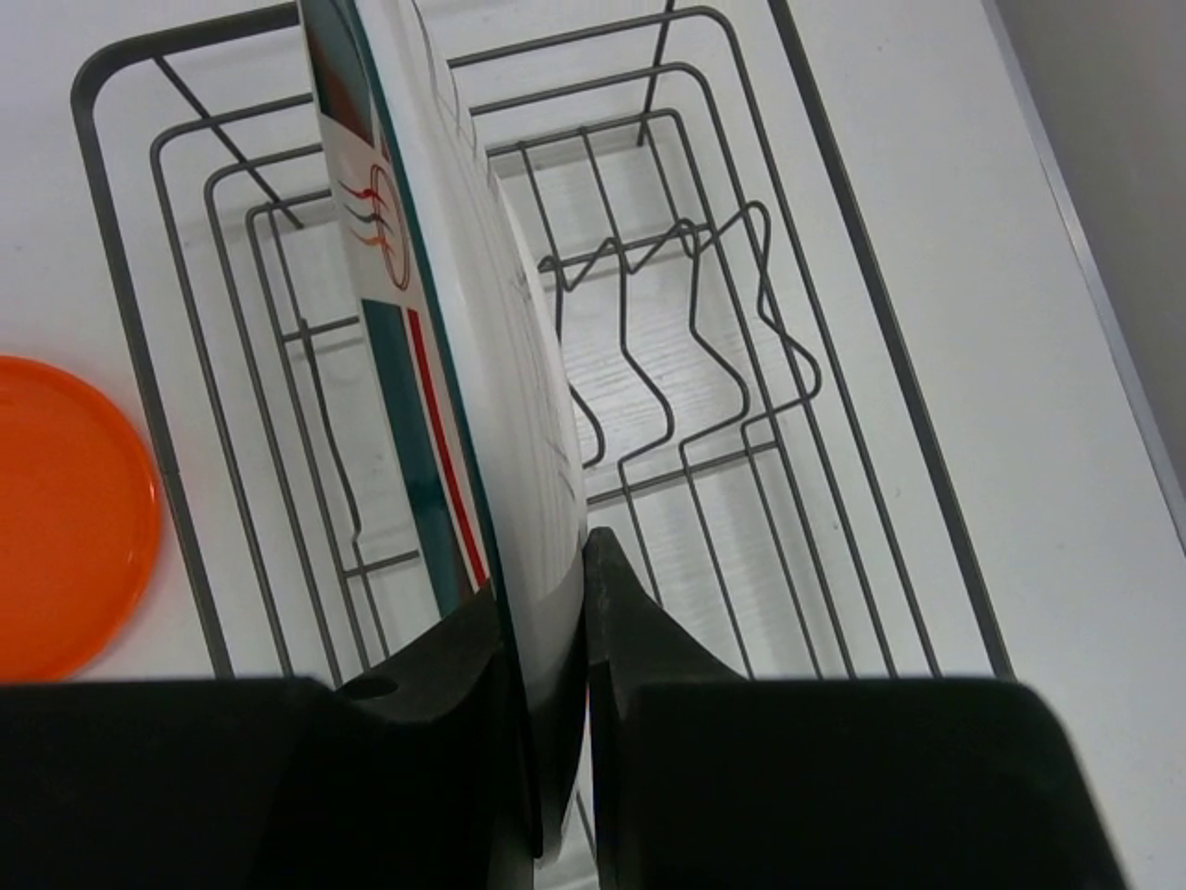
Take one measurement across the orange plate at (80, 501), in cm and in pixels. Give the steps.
True size ~ 12.5 cm
Opposite edges: (80, 381), (80, 666)
Size in the image = 666 - 381 = 285 px
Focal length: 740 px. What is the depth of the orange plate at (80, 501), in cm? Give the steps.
Distance = focal length * true size / size in the image = 740 * 12.5 / 285 = 32.5 cm
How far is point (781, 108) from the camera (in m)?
0.383
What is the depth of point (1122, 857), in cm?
35.9
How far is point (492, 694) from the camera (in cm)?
7.0
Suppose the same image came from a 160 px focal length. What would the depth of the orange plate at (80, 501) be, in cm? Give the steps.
Distance = focal length * true size / size in the image = 160 * 12.5 / 285 = 7.0 cm
